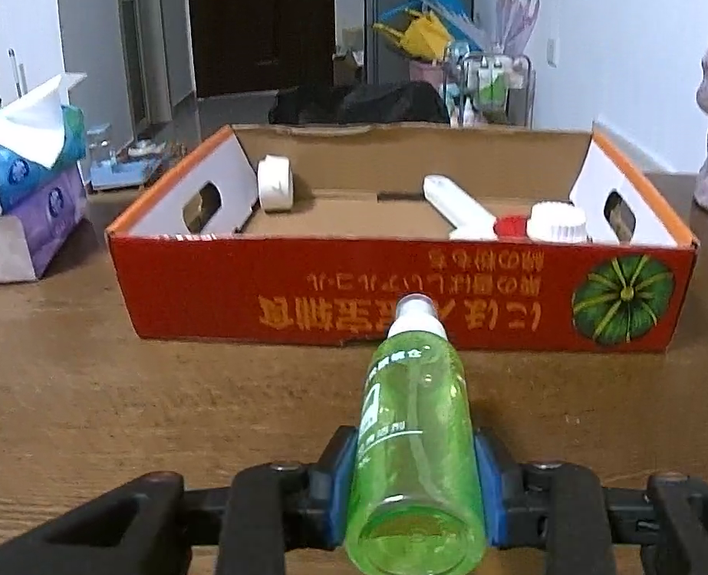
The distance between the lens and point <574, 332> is 0.300 m.
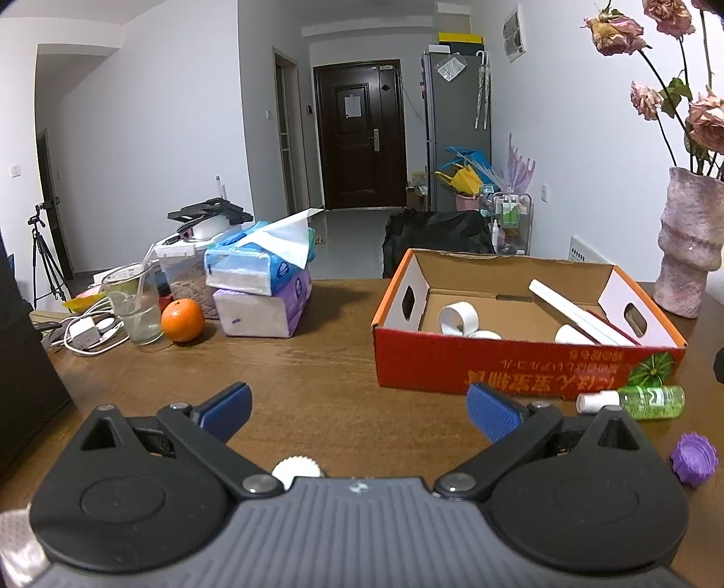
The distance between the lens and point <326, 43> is 3.581 m.
